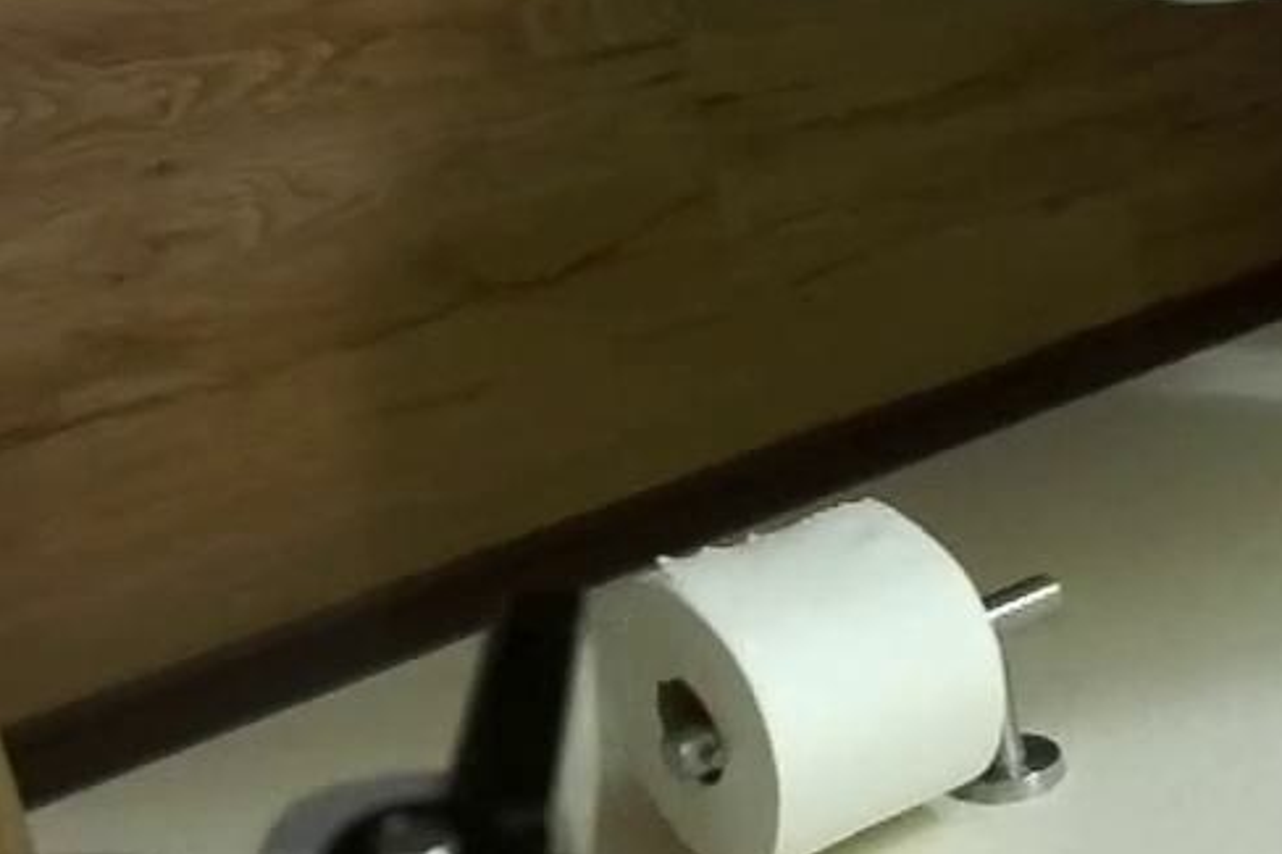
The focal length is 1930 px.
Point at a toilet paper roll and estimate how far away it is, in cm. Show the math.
Location: (807, 637)
Opposite edges: (736, 546), (865, 828)
Span in the image = √((865 - 736)² + (828 - 546)²) = 310 px
Physical span ≈ 11.2 cm
Distance = focal length · physical span / span in the image = 1930 · 11.2 / 310 = 69.7 cm
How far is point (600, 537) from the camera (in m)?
1.210
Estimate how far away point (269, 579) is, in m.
1.104
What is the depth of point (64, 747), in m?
1.028
